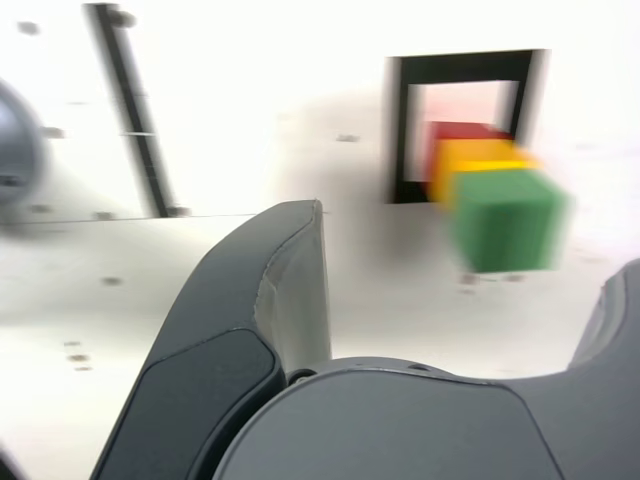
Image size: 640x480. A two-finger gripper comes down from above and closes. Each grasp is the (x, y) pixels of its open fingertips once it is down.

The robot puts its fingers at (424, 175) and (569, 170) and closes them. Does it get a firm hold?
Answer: Yes

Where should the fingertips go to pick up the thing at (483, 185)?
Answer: [[437, 252], [558, 163]]

